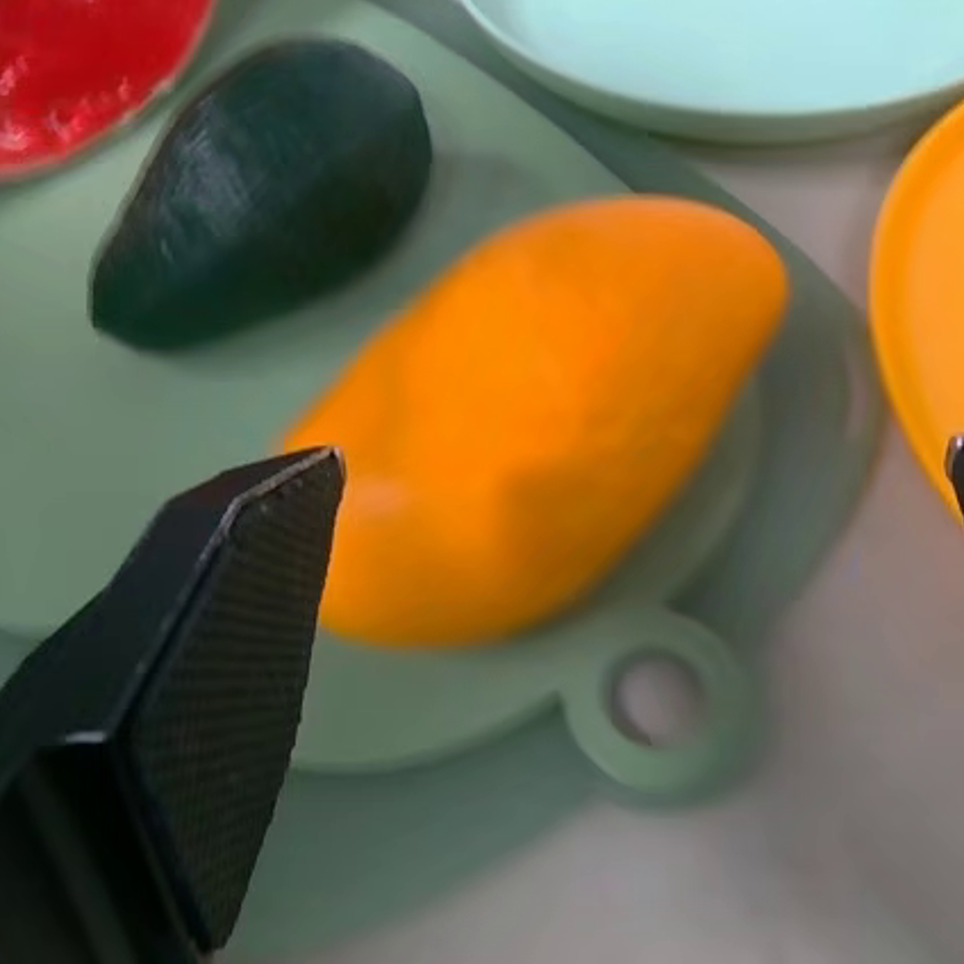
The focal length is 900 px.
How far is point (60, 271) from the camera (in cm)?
24.2
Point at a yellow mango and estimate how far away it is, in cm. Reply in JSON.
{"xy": [521, 419], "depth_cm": 14.4}
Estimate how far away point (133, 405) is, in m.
0.217
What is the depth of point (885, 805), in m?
0.158
